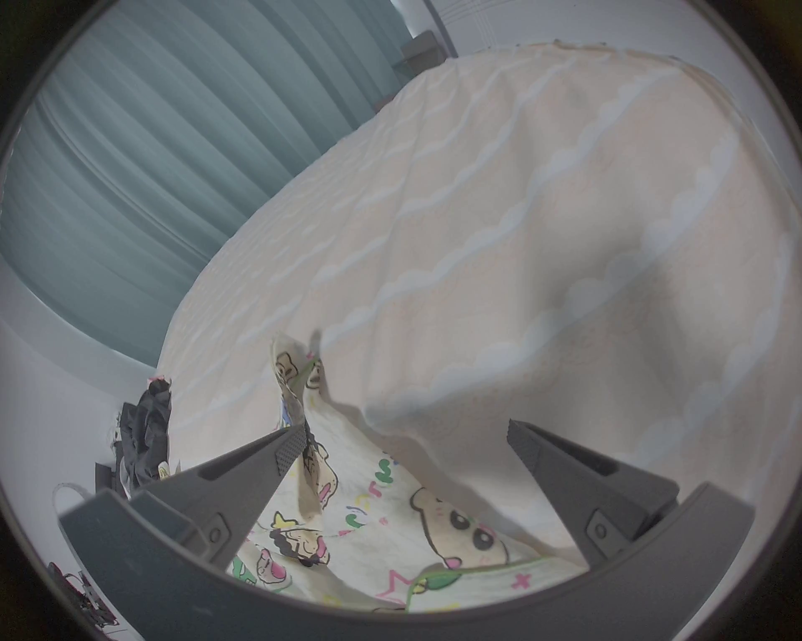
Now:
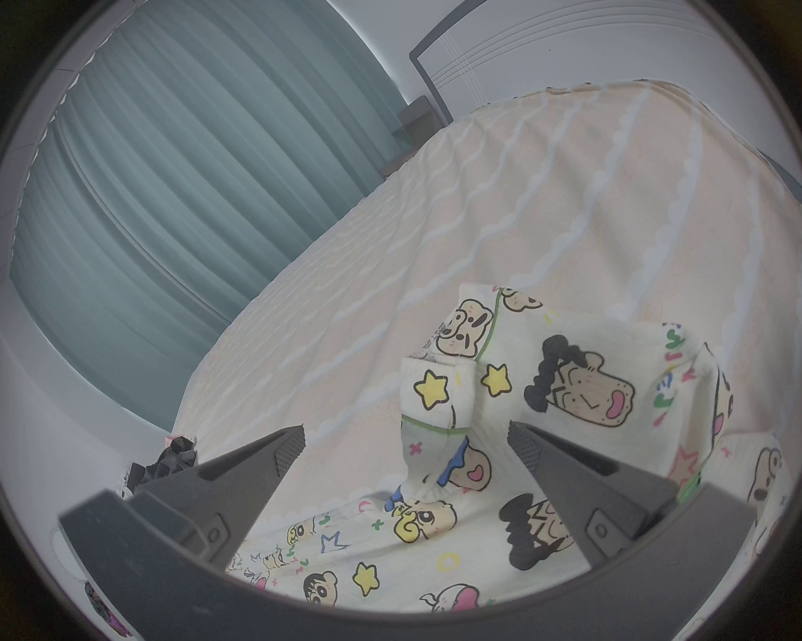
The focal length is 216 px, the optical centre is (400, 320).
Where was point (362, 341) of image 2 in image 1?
[281, 311]
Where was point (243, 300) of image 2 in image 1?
[223, 238]
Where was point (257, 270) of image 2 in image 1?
[238, 209]
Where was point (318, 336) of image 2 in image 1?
[257, 296]
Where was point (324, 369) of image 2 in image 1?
[252, 333]
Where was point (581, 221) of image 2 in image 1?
[516, 214]
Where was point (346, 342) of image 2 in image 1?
[272, 309]
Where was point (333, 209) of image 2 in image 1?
[318, 144]
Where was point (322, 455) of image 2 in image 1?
[239, 412]
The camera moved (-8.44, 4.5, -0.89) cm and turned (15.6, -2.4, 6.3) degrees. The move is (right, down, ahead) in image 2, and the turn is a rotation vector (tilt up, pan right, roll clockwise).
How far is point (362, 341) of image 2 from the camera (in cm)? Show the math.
Same point in image 1: (281, 311)
Lens distortion: too large to triangulate
Depth by eye ~ 24.2 cm
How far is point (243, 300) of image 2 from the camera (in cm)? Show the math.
Same point in image 1: (223, 238)
Lens distortion: too large to triangulate
Depth by eye ~ 117.8 cm
